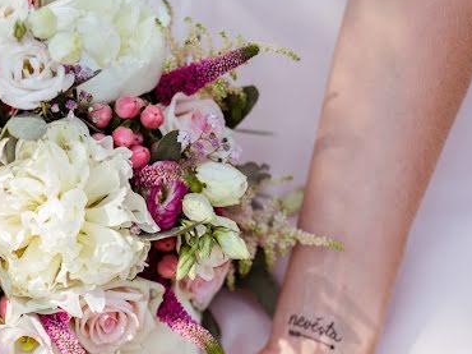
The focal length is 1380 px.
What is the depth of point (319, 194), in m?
0.859
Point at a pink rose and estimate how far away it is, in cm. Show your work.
Pixel: (115, 316)
Edge pixels: (81, 343), (157, 285)
Span in pixels = √((157 - 81)² + (343 - 285)²) = 96 px
True span ≈ 5.4 cm
Depth = focal length × true span / span in pixels = 1380 × 5.4 / 96 = 77.6 cm
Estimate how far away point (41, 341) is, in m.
0.767
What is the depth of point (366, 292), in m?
0.846
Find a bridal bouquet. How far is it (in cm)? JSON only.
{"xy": [27, 203], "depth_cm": 74.3}
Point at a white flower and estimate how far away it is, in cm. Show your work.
Pixel: (63, 217)
Edge pixels: (50, 307), (73, 118)
Span in pixels = √((73 - 50)² + (307 - 118)²) = 190 px
True span ≈ 10.3 cm
Depth = focal length × true span / span in pixels = 1380 × 10.3 / 190 = 74.8 cm
